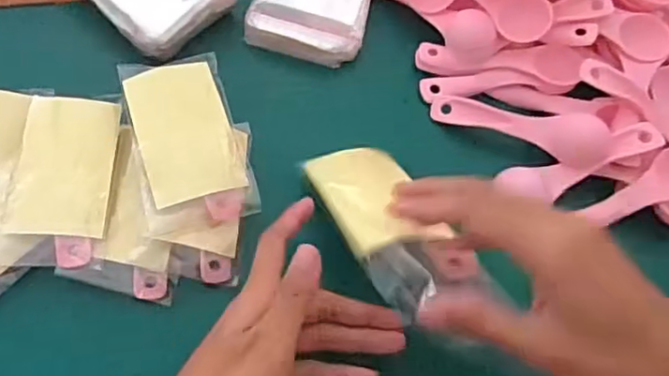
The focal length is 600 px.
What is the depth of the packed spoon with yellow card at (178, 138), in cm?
38.5
